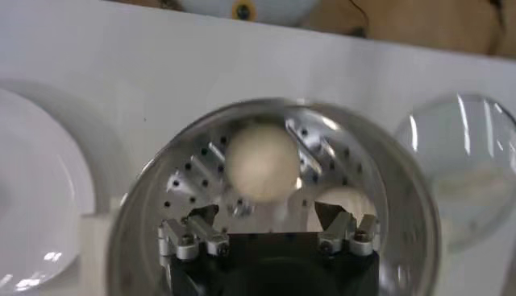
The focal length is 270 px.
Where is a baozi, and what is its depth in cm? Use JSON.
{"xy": [263, 162], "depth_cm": 23.0}
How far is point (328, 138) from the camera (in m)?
0.287
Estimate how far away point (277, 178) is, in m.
0.233
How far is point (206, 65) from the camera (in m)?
0.398
